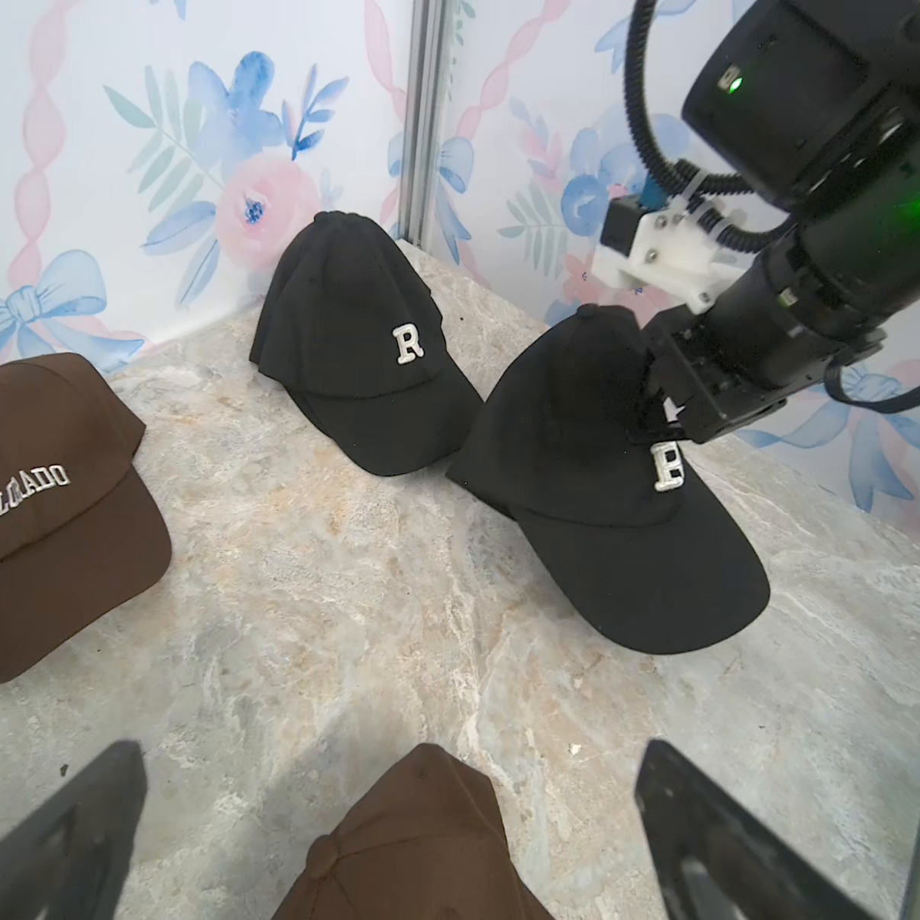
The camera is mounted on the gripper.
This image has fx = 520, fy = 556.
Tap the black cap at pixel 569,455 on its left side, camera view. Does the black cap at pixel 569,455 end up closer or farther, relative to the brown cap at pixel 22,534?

farther

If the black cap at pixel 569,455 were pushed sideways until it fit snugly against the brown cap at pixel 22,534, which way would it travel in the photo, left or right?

left

